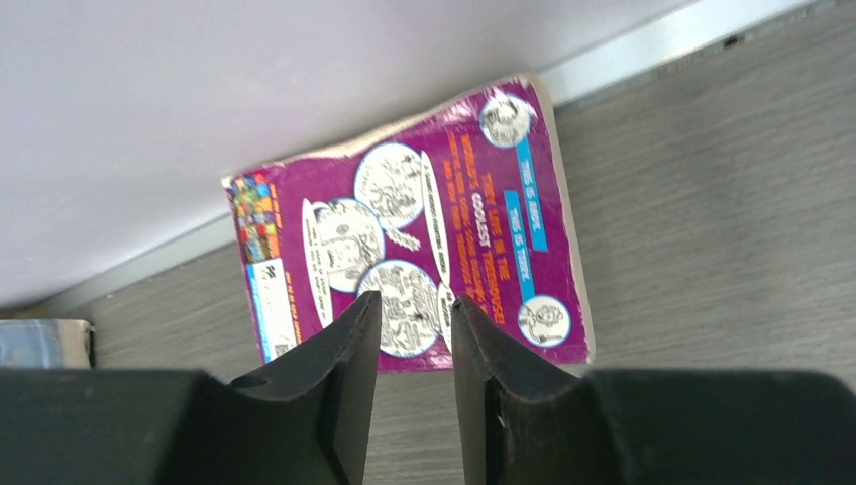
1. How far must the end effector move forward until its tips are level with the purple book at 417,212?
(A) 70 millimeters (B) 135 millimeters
A
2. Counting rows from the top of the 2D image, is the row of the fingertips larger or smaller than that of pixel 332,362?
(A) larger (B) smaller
B
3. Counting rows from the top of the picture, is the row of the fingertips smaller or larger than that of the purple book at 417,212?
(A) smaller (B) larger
B
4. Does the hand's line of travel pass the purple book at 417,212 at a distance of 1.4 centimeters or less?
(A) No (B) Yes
A
